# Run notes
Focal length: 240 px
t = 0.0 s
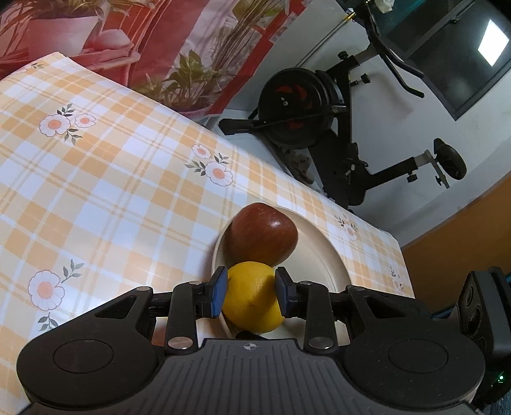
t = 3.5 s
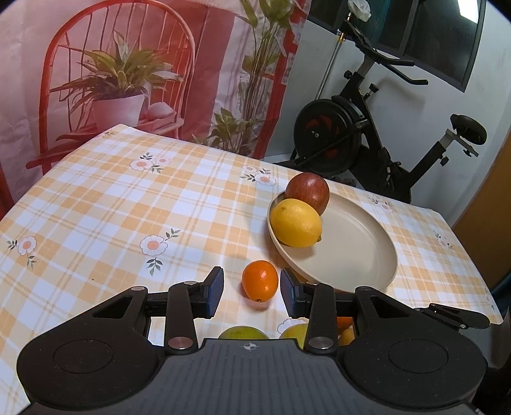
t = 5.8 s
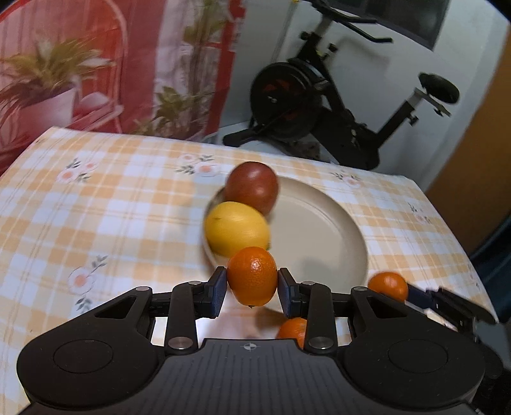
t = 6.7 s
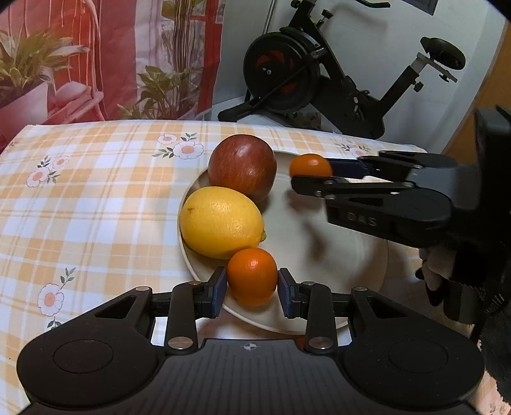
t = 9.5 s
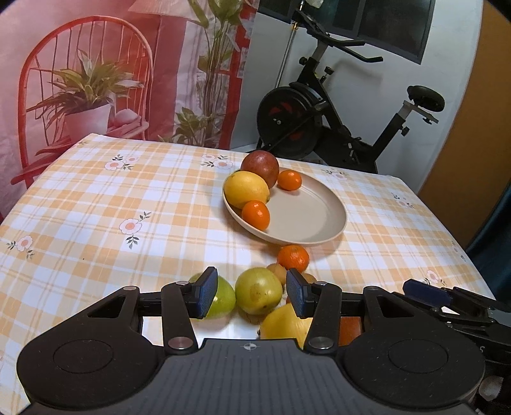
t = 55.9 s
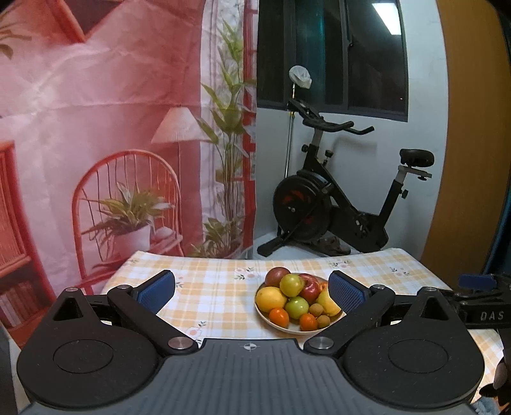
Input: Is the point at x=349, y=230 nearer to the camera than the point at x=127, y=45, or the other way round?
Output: The point at x=127, y=45.
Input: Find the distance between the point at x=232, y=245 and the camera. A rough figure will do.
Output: 46 inches.
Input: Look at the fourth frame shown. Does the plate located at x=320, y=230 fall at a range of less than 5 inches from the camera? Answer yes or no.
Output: No.
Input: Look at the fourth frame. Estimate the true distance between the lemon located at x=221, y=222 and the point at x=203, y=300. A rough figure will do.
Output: 3 inches.
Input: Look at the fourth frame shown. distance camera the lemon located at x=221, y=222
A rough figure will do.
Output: 6 inches.
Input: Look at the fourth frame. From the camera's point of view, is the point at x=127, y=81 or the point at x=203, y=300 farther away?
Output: The point at x=127, y=81.
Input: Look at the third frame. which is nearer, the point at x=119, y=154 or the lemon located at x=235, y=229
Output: The lemon located at x=235, y=229.
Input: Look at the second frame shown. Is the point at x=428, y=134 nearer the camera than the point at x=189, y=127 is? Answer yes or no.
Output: No.
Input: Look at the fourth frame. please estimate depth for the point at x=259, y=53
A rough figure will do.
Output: 42 inches.
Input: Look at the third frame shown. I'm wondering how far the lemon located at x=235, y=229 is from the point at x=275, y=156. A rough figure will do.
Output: 10 inches.
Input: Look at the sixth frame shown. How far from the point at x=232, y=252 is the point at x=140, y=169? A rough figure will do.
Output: 26 inches.
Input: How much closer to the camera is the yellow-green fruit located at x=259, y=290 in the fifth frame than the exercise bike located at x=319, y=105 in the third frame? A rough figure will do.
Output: 35 inches.
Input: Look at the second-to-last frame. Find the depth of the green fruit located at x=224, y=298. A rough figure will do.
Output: 8 inches.
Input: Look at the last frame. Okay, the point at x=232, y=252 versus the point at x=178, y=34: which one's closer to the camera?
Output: The point at x=178, y=34.
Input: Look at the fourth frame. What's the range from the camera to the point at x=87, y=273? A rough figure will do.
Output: 7 inches.
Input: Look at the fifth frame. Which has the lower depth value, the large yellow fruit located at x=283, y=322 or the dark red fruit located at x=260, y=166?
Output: The large yellow fruit.
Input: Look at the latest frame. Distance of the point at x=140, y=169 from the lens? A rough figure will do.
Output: 26 inches.
